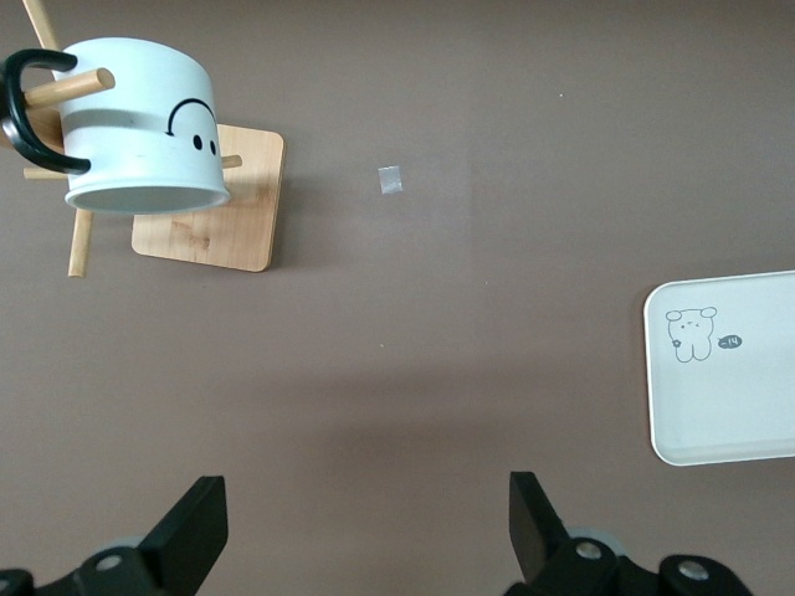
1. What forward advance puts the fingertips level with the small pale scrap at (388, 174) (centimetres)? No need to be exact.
About 40 centimetres
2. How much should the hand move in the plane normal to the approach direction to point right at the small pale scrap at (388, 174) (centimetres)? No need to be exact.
Left by 1 centimetre, up by 18 centimetres
